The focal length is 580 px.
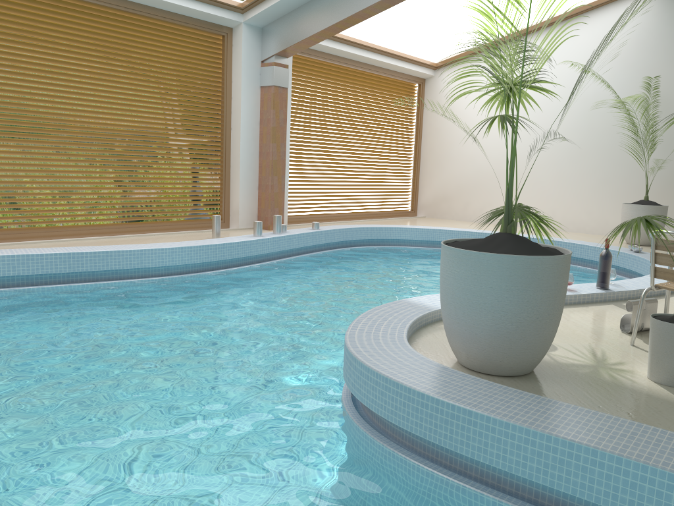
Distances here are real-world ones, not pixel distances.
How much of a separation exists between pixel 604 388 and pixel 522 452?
2.92ft

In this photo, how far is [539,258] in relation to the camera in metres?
2.75

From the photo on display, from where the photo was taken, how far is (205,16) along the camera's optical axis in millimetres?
8218

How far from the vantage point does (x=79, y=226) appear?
7594 mm

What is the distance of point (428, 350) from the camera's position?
3.35 meters

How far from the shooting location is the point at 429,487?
2386 millimetres

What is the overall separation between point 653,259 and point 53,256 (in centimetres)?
515

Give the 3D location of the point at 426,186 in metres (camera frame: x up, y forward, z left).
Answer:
(1.48, 12.95, -1.99)

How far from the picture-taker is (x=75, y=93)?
7.33 metres

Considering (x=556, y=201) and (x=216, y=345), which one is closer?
(x=216, y=345)

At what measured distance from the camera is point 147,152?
8163mm

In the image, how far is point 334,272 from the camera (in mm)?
7168

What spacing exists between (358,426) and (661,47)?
381 inches

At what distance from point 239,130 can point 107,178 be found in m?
2.07

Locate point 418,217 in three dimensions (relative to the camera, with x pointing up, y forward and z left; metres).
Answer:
(0.79, 12.79, -1.78)

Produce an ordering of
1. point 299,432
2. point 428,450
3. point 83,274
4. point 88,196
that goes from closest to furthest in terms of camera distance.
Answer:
point 428,450, point 299,432, point 83,274, point 88,196

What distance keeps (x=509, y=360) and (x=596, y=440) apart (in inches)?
31.3

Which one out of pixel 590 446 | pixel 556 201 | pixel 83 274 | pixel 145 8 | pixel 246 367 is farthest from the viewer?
pixel 556 201

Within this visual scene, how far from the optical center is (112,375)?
3.46m

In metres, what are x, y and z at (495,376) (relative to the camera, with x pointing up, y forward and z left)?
(-0.63, 2.97, -0.81)

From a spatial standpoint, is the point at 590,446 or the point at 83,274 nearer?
the point at 590,446

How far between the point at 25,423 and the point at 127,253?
136 inches
